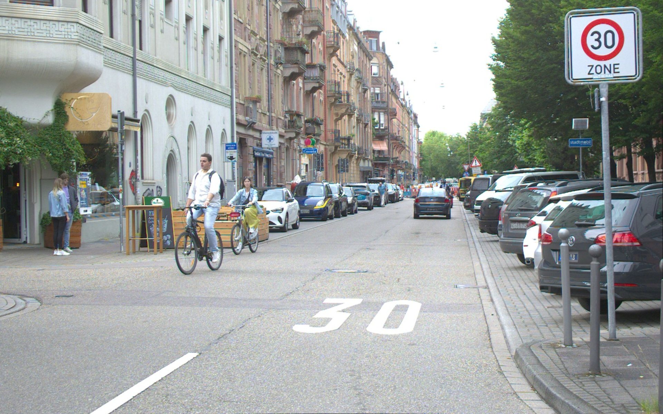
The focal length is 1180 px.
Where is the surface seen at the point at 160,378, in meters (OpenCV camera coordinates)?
(-1.35, 1.39, 9.41)

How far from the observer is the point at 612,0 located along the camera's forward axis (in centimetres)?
3204

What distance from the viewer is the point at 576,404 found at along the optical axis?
787cm

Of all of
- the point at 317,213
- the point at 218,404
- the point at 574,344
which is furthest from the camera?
the point at 317,213

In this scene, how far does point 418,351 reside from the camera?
11028 millimetres

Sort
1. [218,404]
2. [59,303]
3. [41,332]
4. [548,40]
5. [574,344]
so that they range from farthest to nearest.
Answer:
[548,40]
[59,303]
[41,332]
[574,344]
[218,404]

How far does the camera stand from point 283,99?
60.3m

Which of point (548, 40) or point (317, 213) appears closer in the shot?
point (548, 40)

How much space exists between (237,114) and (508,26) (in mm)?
12117

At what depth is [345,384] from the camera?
29.8 ft

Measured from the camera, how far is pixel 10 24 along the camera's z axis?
25712 millimetres

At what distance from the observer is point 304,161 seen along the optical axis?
224ft

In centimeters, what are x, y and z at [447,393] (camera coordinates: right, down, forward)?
(87, 140, 872)

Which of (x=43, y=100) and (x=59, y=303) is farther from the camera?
(x=43, y=100)

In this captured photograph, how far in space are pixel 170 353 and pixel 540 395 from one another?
141 inches

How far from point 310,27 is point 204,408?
65119mm

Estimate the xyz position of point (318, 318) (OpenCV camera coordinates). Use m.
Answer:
(-0.12, 1.34, 13.77)

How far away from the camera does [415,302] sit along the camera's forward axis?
15896 millimetres

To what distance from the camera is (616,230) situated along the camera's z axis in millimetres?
12039

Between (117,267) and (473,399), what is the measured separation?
47.4 feet

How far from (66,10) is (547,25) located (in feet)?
85.1

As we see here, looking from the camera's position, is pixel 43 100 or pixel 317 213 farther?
pixel 317 213

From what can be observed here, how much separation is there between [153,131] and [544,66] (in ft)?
50.0
